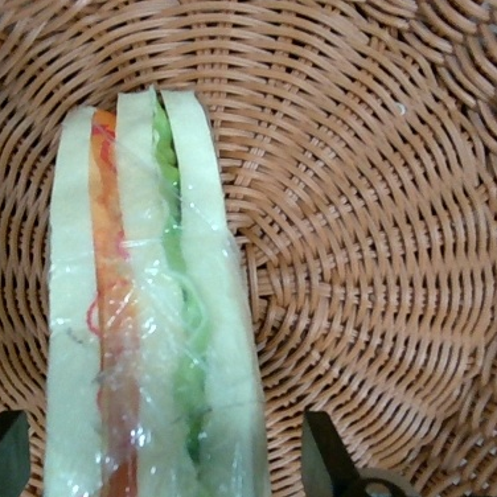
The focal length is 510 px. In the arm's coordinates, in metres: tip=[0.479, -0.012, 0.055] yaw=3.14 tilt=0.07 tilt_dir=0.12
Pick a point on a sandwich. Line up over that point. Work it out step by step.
Sandwich: at (144, 358)
Going straight down, the gripper lands at: (169, 423)
Error right in the image: about 0.000 m
Error up in the image: about 0.036 m
Image right, in the arm's axes = (cos(yaw), sin(yaw)) = (cos(3.14), sin(3.14)) = (-1.000, 0.002)
Image up, in the arm's axes = (-sin(yaw), cos(yaw)) = (-0.002, -1.000)
Move = error right * image right + error up * image up = 0.000 * (-1.000, 0.002) + 0.036 * (-0.002, -1.000) = (0.000, -0.036) m
Target = tip + move = (0.479, -0.012) + (0.000, -0.036) = (0.479, -0.048) m
Length of the move = sqrt(0.000^2 + (-0.036)^2) = 0.036 m
Lined up to begin with (within 0.02 m)? 0.036 >= 0.02, so no
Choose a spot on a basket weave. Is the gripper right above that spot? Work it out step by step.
Basket weave: at (389, 200)
Going straight down, the gripper lands at: (169, 423)
Error right in the image: about 0.077 m
Error up in the image: about 0.068 m
Image right, in the arm's axes = (cos(yaw), sin(yaw)) = (cos(3.14), sin(3.14)) = (-1.000, 0.002)
Image up, in the arm's axes = (-sin(yaw), cos(yaw)) = (-0.002, -1.000)
Move = error right * image right + error up * image up = 0.077 * (-1.000, 0.002) + 0.068 * (-0.002, -1.000) = (-0.077, -0.068) m
Target = tip + move = (0.479, -0.012) + (-0.077, -0.068) = (0.402, -0.080) m
Length of the move = sqrt((-0.077)^2 + (-0.068)^2) = 0.103 m
Lined up (within 0.02 m)? 0.103 >= 0.02, so no
